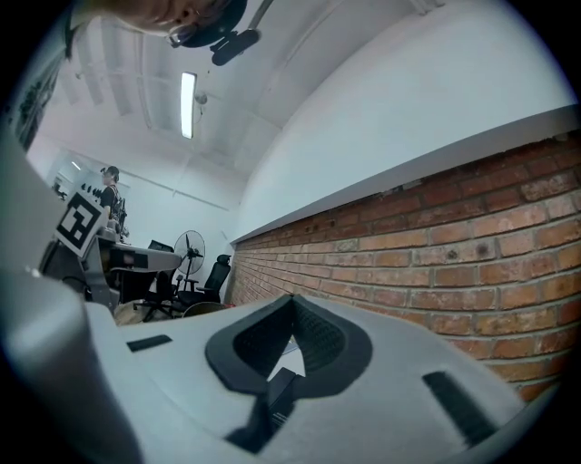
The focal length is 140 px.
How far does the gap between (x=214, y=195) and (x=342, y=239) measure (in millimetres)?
2980

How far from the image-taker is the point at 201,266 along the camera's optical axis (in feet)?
7.741

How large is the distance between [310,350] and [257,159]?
9.691 ft

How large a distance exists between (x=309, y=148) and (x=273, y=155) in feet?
3.276

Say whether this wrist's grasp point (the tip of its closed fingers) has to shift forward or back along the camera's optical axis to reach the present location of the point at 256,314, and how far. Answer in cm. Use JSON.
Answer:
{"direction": "back", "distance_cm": 2.9}

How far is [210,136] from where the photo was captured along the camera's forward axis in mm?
2050

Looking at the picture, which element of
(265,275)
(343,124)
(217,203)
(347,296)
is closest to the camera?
(347,296)

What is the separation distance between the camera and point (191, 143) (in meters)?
2.243

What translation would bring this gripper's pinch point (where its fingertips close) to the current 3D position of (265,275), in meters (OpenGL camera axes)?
(-0.214, -0.323, -0.996)

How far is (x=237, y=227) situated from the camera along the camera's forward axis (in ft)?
7.295

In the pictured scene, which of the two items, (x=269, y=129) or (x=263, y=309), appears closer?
(x=263, y=309)

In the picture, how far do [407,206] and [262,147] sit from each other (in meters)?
2.468

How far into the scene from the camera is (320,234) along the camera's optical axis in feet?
2.259

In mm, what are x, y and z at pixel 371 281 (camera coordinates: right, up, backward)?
(263, -170, -401)

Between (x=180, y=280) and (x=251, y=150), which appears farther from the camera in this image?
(x=251, y=150)

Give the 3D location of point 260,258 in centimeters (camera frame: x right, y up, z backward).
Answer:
(-31.5, -28.3, -131.6)

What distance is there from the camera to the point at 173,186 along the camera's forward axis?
2.266 meters

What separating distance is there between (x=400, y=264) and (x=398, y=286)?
0.068m

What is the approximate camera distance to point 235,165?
2.795 m

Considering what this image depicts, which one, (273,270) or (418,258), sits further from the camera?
(273,270)

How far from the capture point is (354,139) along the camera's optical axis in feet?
1.521

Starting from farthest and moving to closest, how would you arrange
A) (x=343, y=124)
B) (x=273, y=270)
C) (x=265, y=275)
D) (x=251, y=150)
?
(x=251, y=150) → (x=265, y=275) → (x=273, y=270) → (x=343, y=124)

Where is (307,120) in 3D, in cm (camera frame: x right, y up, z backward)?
(13.3, 96.8, -101.1)

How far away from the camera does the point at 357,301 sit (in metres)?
0.418

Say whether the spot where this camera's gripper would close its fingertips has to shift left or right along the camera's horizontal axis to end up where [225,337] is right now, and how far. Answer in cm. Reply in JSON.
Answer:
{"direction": "left", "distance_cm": 2.6}

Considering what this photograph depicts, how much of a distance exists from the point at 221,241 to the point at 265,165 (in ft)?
5.864

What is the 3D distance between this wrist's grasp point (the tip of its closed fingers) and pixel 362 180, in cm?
42.3
